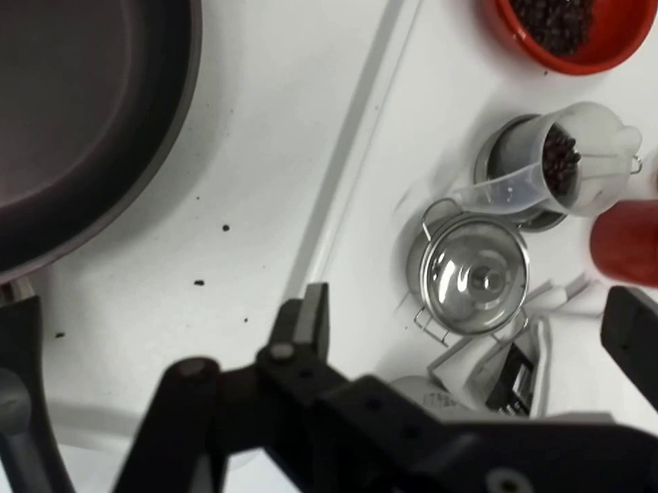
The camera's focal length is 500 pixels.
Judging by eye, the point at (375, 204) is 38.8 cm from the camera.
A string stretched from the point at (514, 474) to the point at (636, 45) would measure 41.5 cm.
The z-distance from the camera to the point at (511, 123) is 39.0 cm.
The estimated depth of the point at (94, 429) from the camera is 34.3 cm.
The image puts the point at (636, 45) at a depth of 37.4 cm.
